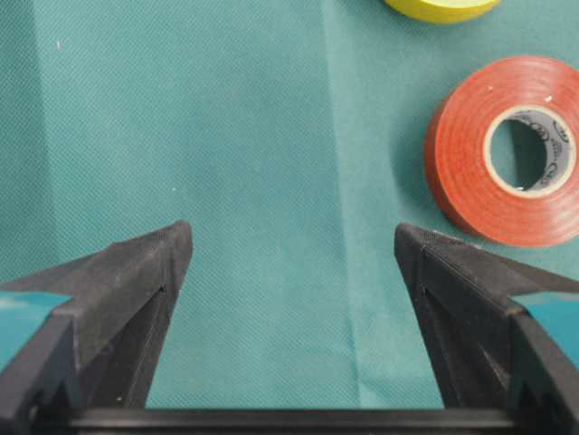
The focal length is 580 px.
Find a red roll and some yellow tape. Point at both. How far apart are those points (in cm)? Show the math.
Red roll: at (534, 91), depth ≈ 22.3 cm
Yellow tape: at (427, 13), depth ≈ 23.3 cm
Gap in the image plane ≈ 5.2 cm
Depth gap = 23.3 − 22.3 = 1.0 cm
Straight-line distance = √(gap in the image plane² + depth gap²) = √(5.2² + 1.0²) = 5.3 cm
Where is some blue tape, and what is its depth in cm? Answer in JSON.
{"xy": [24, 312], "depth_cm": 9.4}
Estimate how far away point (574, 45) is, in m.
0.245
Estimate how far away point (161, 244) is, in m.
0.138
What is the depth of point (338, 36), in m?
0.240
